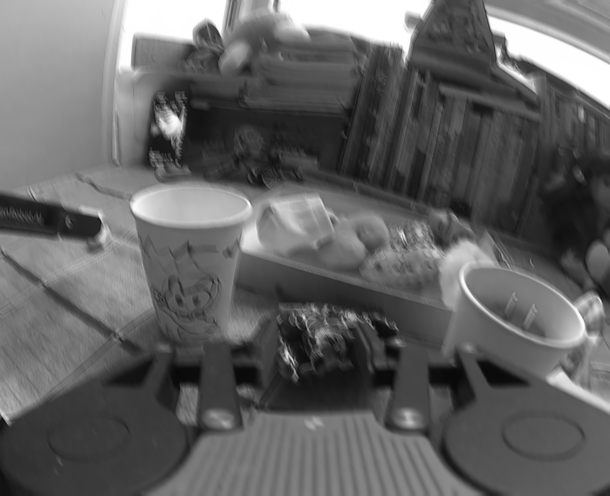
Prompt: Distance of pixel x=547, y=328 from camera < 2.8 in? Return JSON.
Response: {"value": false}

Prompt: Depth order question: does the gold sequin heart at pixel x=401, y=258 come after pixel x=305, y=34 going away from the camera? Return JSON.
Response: {"value": false}

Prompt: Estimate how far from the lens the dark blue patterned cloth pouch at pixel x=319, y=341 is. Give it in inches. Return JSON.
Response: {"value_in": 5.6}

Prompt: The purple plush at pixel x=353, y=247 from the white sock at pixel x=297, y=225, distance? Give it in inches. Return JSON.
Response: {"value_in": 2.2}

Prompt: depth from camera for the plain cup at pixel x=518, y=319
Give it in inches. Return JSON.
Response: {"value_in": 6.2}

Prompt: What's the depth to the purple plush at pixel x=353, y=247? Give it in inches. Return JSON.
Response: {"value_in": 12.0}

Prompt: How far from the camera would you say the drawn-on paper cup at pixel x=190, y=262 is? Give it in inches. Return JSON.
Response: {"value_in": 6.8}

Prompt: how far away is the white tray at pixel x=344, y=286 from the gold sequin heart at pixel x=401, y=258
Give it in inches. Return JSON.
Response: {"value_in": 3.1}

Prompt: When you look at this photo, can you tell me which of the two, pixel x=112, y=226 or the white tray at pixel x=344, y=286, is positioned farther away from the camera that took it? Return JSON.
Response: {"value": "pixel x=112, y=226"}

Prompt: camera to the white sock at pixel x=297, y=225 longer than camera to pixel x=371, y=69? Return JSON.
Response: {"value": false}

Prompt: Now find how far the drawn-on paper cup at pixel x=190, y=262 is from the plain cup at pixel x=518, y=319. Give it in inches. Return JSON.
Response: {"value_in": 7.6}

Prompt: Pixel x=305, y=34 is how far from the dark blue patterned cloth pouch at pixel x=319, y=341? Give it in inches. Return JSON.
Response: {"value_in": 22.8}

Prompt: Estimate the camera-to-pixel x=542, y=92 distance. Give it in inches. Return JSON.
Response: {"value_in": 17.5}

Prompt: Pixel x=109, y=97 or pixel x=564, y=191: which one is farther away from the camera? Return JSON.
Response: {"value": "pixel x=109, y=97"}

